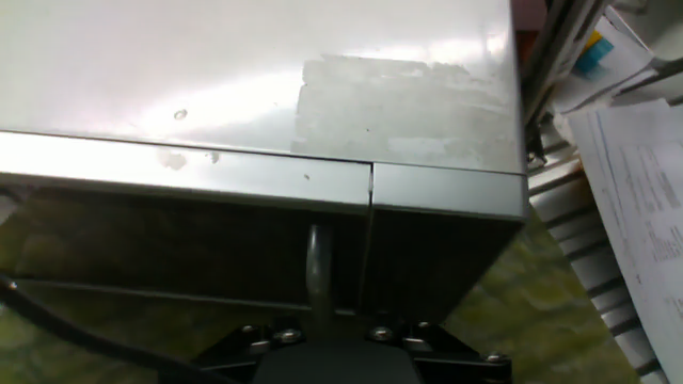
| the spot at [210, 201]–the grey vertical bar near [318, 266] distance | 7.0 centimetres |
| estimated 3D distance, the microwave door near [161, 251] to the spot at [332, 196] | 16.3 centimetres |
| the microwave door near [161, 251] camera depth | 33.9 centimetres |
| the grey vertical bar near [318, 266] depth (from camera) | 26.9 centimetres |
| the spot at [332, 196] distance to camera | 23.9 centimetres |
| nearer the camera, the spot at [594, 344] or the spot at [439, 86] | The spot at [439, 86] |
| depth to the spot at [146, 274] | 40.4 centimetres |
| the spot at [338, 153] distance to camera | 24.8 centimetres |
